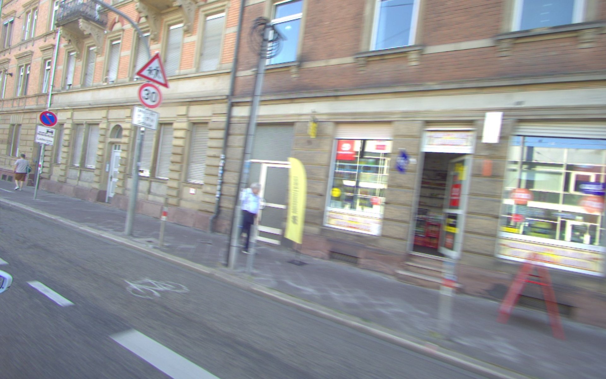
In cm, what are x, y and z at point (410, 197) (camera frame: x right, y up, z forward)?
(227, 0, 667)

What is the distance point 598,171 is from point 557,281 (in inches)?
77.4

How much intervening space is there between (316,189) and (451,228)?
10.6ft

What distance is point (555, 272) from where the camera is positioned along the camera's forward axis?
5394 millimetres

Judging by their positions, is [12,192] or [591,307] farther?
[12,192]

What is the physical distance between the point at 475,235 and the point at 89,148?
53.0 ft

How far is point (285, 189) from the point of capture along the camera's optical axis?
8633 millimetres

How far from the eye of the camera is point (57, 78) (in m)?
16.3

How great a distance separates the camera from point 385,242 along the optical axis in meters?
6.89

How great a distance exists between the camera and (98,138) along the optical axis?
44.3 feet

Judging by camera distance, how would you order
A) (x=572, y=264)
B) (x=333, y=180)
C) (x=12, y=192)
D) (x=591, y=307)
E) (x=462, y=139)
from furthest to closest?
(x=12, y=192) > (x=333, y=180) > (x=462, y=139) > (x=572, y=264) > (x=591, y=307)

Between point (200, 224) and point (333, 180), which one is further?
point (200, 224)

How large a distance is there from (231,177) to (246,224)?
266 cm

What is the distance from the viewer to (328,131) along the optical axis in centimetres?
781

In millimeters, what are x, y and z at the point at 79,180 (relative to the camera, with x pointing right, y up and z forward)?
(-10476, 775, 14505)

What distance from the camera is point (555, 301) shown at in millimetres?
5263

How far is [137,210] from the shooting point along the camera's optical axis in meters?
11.7

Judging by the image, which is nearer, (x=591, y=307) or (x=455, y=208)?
(x=591, y=307)

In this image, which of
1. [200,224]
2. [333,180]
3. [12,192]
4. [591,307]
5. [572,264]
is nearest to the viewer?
[591,307]

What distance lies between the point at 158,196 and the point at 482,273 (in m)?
10.3

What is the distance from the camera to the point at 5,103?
2017 centimetres

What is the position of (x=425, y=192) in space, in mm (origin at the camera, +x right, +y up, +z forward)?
(4392, 205, 11274)

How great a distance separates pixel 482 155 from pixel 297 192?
3.85 m
